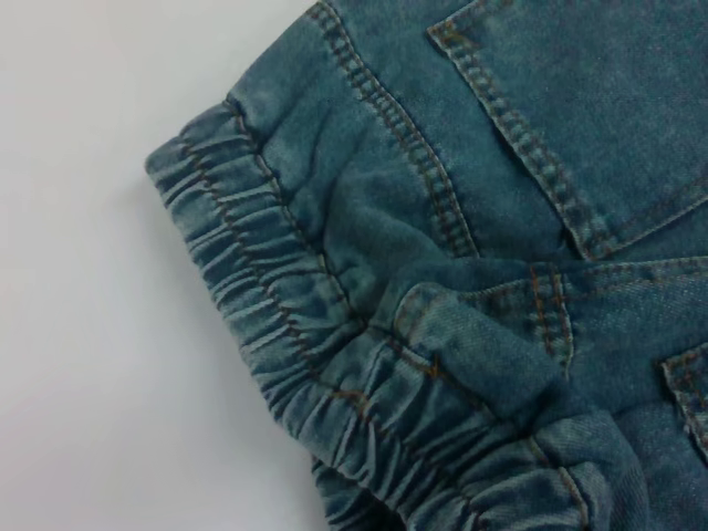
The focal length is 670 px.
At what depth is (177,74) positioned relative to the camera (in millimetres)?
287

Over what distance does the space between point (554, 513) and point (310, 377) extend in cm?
8.6

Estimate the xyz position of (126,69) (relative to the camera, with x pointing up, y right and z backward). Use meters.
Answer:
(0.085, -0.094, -0.290)

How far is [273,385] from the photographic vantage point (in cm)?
22.9

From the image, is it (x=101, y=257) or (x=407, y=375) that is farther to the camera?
(x=101, y=257)

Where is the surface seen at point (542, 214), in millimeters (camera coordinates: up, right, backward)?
(19, 70, -241)

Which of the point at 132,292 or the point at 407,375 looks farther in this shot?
the point at 132,292

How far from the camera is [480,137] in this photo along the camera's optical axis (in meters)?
0.251

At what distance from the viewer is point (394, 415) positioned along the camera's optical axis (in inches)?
8.29

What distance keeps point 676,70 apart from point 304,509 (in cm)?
20.9

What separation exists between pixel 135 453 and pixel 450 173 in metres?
0.149

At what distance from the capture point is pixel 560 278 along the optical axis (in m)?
0.233

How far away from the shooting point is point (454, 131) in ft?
0.823

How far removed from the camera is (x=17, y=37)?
0.302 metres

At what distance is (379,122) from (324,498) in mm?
136

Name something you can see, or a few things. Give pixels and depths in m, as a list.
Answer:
- bunched elastic waist (311, 333): 0.233 m

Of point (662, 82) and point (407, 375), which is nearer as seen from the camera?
point (407, 375)

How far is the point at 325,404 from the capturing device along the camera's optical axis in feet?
0.719
